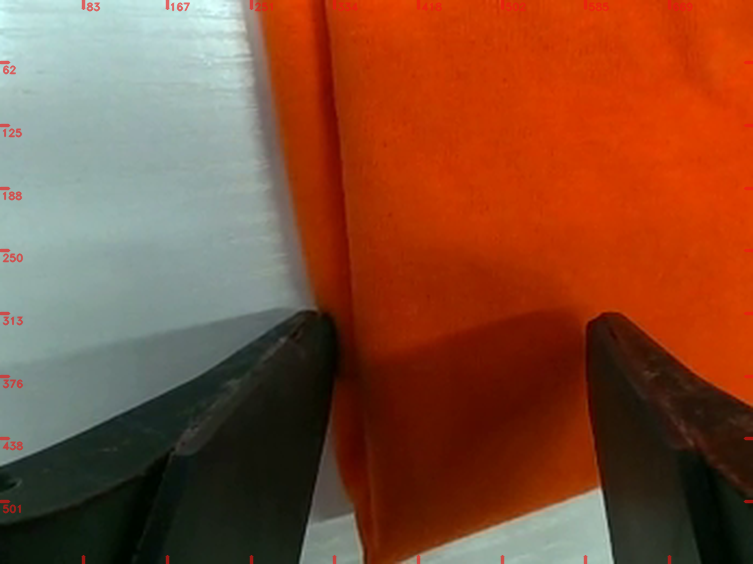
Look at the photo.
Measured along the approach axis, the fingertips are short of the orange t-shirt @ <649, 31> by 5 centimeters.
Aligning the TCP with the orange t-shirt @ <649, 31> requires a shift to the right.
